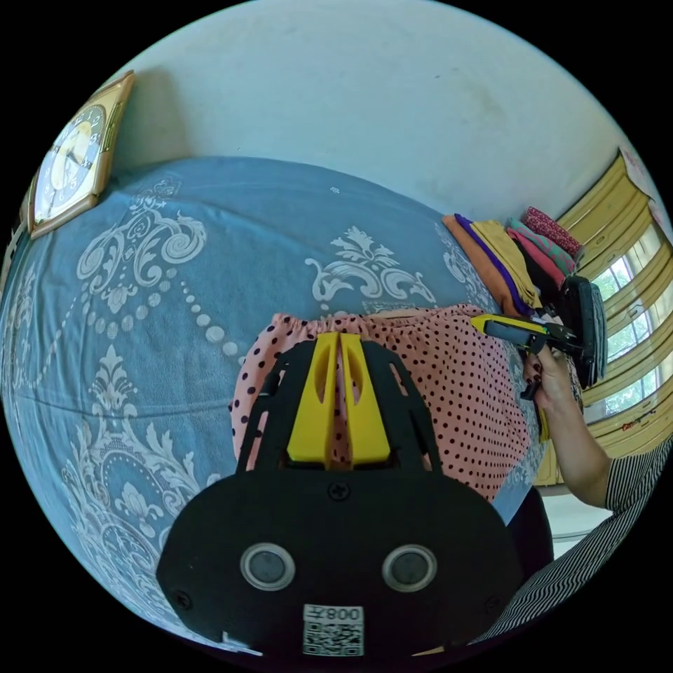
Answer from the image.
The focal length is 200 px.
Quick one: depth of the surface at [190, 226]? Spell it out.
Twenty-five centimetres
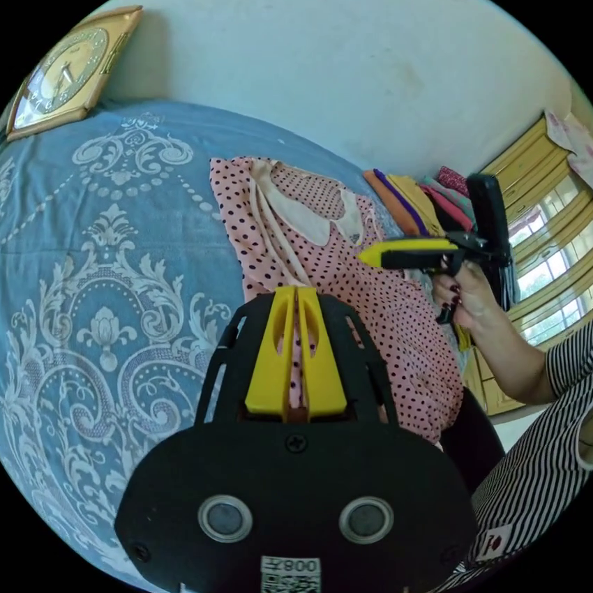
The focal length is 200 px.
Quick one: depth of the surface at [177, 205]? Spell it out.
Twenty-seven centimetres
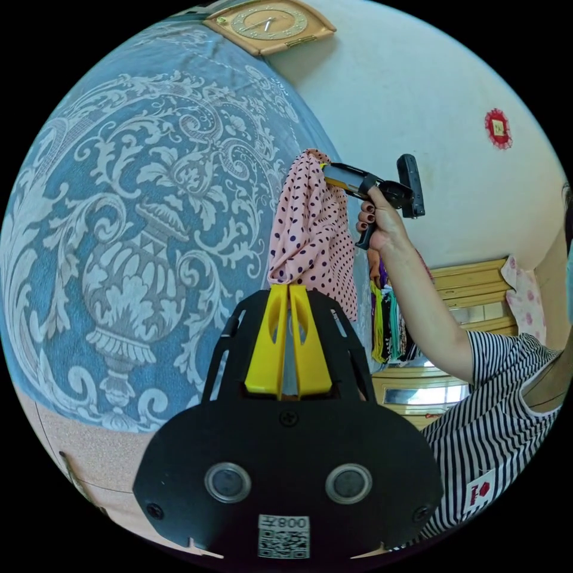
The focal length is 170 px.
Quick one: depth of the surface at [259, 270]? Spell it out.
Twenty-one centimetres
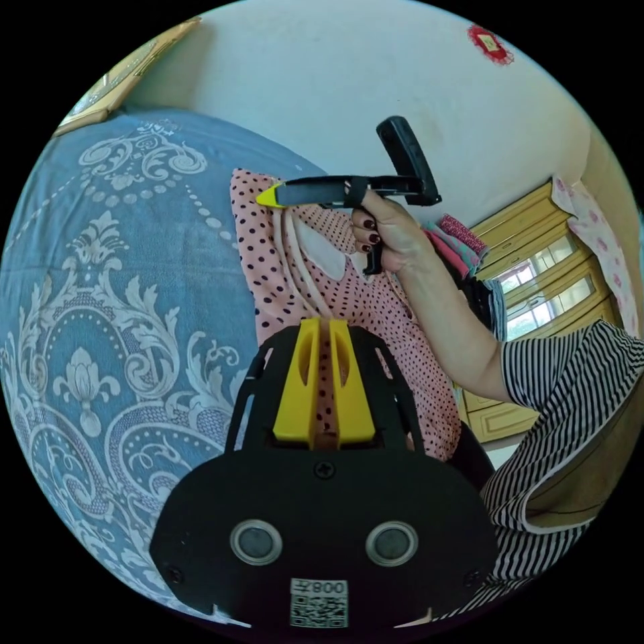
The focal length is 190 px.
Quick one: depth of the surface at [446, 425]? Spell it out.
Forty-five centimetres
